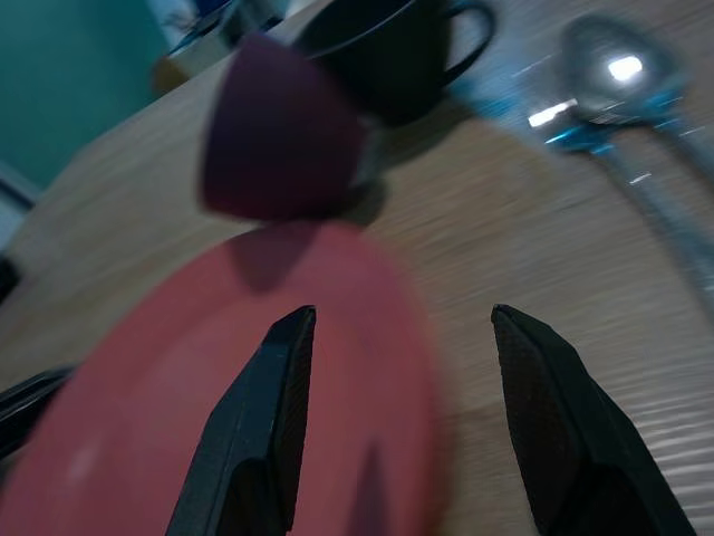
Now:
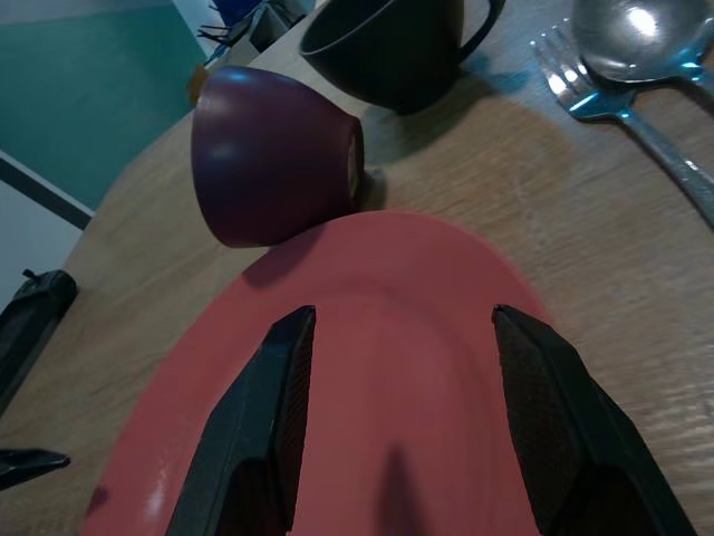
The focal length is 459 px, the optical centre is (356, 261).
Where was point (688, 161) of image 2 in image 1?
[657, 198]
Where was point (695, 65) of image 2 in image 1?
[662, 112]
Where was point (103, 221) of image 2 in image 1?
[51, 205]
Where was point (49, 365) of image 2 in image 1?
out of view
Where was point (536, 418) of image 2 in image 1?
on the gripper
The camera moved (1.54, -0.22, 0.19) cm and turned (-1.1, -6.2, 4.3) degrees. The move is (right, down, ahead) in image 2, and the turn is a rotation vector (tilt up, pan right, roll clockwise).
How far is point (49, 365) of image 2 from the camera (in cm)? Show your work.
Same point in image 1: out of view, so can't triangulate
Estimated depth ≈ 42.0 cm
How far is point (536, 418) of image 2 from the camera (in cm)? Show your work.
Same point in image 1: it moves with the camera, so can't triangulate
Estimated depth ≈ 8.0 cm
